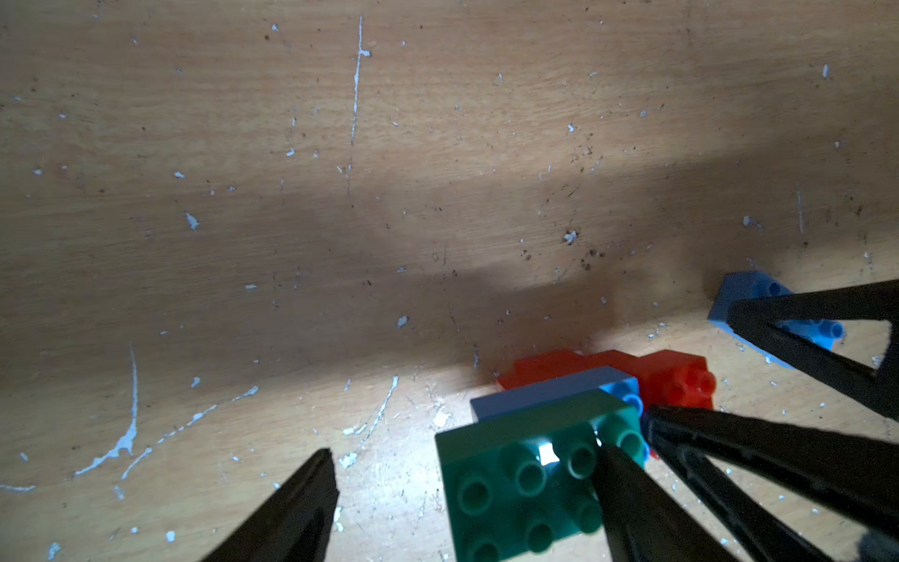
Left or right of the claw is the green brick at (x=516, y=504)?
right
